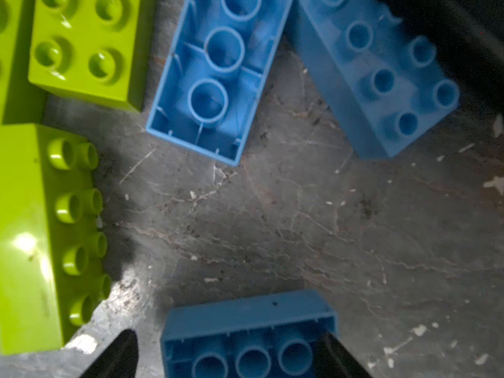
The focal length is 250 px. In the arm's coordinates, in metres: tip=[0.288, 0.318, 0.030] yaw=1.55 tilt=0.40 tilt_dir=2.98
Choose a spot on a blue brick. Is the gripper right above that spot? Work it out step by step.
Blue brick: at (237, 347)
Going straight down, the gripper lands at: (224, 341)
Gap right in the picture ≈ 0.004 m
Gap up in the picture ≈ -0.001 m
Picture right, in the arm's axes = (cos(yaw), sin(yaw)) = (cos(1.55), sin(1.55)) = (0.021, 1.000)
Picture up, in the arm's axes = (-sin(yaw), cos(yaw)) = (-1.000, 0.021)
Move = gap right × picture right + gap up × picture up = 0.004 × (0.021, 1.000) + (-0.001) × (-1.000, 0.021) = (0.001, 0.004) m
Target = tip + move = (0.288, 0.318) + (0.001, 0.004) = (0.289, 0.322) m
Length of the move = √(0.001² + 0.004²) = 0.004 m
Lined up (within 0.02 m)? 0.004 < 0.02, so yes
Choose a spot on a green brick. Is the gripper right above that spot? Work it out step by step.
Green brick: at (32, 163)
Going straight down, the gripper lands at: (224, 341)
Gap right in the picture ≈ -0.056 m
Gap up in the picture ≈ 0.061 m
Picture right, in the arm's axes = (cos(yaw), sin(yaw)) = (cos(1.55), sin(1.55)) = (0.021, 1.000)
Picture up, in the arm's axes = (-sin(yaw), cos(yaw)) = (-1.000, 0.021)
Move = gap right × picture right + gap up × picture up = -0.056 × (0.021, 1.000) + 0.061 × (-1.000, 0.021) = (-0.062, -0.055) m
Target = tip + move = (0.288, 0.318) + (-0.062, -0.055) = (0.226, 0.263) m
Length of the move = √((-0.062)² + (-0.055)²) = 0.083 m
Lined up (within 0.02 m)? 0.083 ≥ 0.02, so no
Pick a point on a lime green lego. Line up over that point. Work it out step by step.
Lime green lego: at (95, 8)
Going straight down, the gripper lands at: (224, 341)
Gap right in the picture ≈ -0.040 m
Gap up in the picture ≈ 0.106 m
Picture right, in the arm's axes = (cos(yaw), sin(yaw)) = (cos(1.55), sin(1.55)) = (0.021, 1.000)
Picture up, in the arm's axes = (-sin(yaw), cos(yaw)) = (-1.000, 0.021)
Move = gap right × picture right + gap up × picture up = -0.040 × (0.021, 1.000) + 0.106 × (-1.000, 0.021) = (-0.107, -0.038) m
Target = tip + move = (0.288, 0.318) + (-0.107, -0.038) = (0.181, 0.280) m
Length of the move = √((-0.107)² + (-0.038)²) = 0.114 m
Lined up before moving (within 0.02 m)? 0.114 ≥ 0.02, so no
